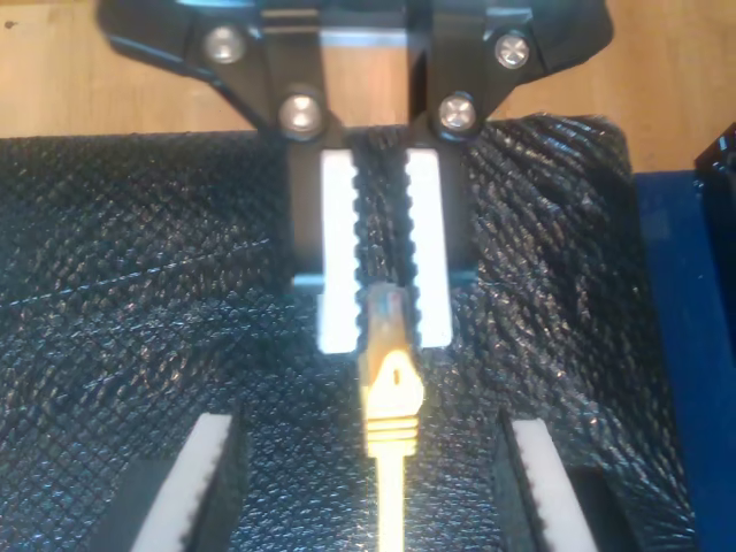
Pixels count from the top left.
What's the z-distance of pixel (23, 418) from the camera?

0.450 m

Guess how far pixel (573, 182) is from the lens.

0.520 m

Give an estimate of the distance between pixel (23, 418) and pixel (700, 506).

0.470 m

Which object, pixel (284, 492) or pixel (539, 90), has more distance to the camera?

Pixel (539, 90)

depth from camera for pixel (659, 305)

0.553 m

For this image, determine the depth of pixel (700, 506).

0.511 m

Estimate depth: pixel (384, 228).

0.495 m

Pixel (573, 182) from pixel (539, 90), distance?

0.170 m

